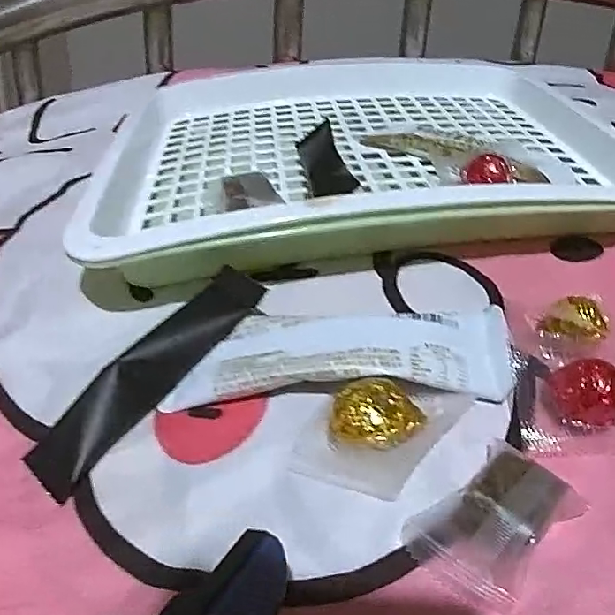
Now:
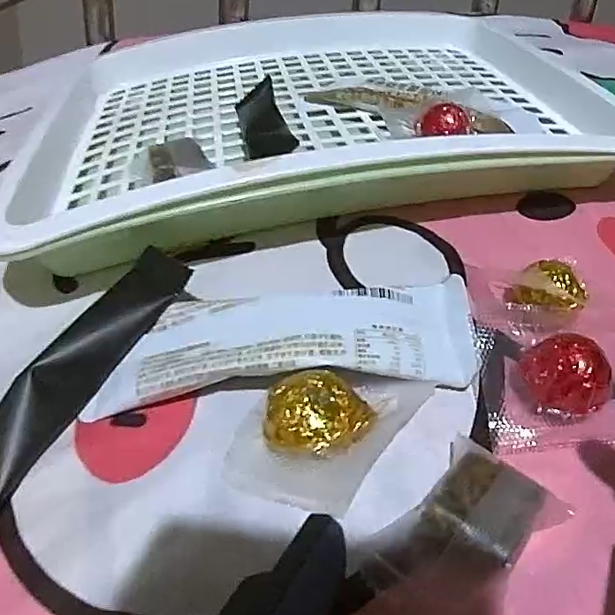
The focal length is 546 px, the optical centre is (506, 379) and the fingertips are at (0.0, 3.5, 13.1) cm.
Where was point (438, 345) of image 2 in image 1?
[480, 364]
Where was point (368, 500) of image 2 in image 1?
[417, 487]
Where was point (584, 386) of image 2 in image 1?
[603, 402]
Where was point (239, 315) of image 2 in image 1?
[307, 330]
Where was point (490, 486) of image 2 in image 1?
[521, 479]
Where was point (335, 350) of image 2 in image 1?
[393, 362]
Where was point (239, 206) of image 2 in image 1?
[306, 237]
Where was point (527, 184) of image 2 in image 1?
[559, 228]
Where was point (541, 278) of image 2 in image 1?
[569, 311]
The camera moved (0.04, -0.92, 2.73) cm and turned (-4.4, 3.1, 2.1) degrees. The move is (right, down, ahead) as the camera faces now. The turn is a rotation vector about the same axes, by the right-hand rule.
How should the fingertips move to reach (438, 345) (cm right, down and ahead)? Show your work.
Match in image 1: (480, 364)
Lens distortion: small
With the camera's turn undone = (480, 364) rotated by (4.4, -3.1, -2.1) degrees = (449, 323)
Disparity in y = 323 - 345 = -22 px
Pixels from centre = 323 - 379 = -56 px
Depth = (focal length * move down - pixels from centre * move ahead) / disparity = (546 * (-0.92) - (-56) * 2.73) / (-22) = (-502.32 - (-152.88)) / (-22) = -349.44 / (-22) = 15.9 cm
Right of the camera = (x - centre x) * depth / focal length = (438 - 506) * 15.9 / 546 = -2.0 cm
Down from the camera = (y - centre y) * depth / focal length = (345 - 379) * 15.9 / 546 = -1.0 cm
Offset = (right, down, depth) - fingertips = (-2.0, -1.0, 15.9) - (0.0, 3.5, 13.1) = (-2.0, -4.5, 2.8) cm
If I closed now, would that point be between the fingertips? no
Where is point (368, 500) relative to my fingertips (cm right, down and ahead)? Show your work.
Match in image 1: (417, 487)
Lens distortion: small
With the camera's turn undone = (417, 487) rotated by (4.4, -3.1, -2.1) degrees = (391, 449)
Disparity in y = 449 - 500 = -51 px
Pixels from centre = 449 - 379 = 70 px
Depth = (focal length * move down - pixels from centre * move ahead) / disparity = (546 * (-0.92) - 70 * 2.73) / (-51) = (-502.32 - 191.1) / (-51) = -693.42 / (-51) = 13.6 cm
Right of the camera ≈ -3.6 cm
Down from the camera ≈ 3.1 cm
Offset = (right, down, depth) - fingertips = (-3.6, 3.1, 13.6) - (0.0, 3.5, 13.1) = (-3.6, -0.4, 0.5) cm
If I closed now, would that point be between the fingertips? maybe
